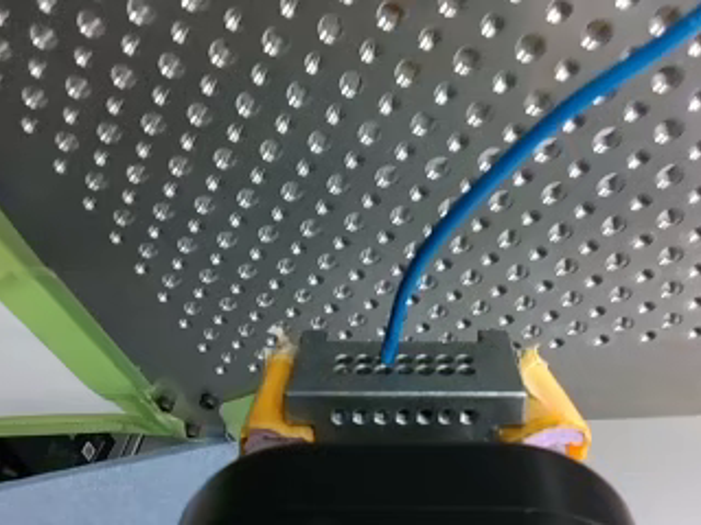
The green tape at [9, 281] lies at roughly 13.4 in from the camera.
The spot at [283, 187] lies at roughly 10.5 in from the camera.
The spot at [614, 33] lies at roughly 7.9 in from the camera.
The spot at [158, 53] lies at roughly 9.2 in from the camera.
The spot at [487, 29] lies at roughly 8.1 in from the camera.
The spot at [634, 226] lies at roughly 9.9 in from the camera.
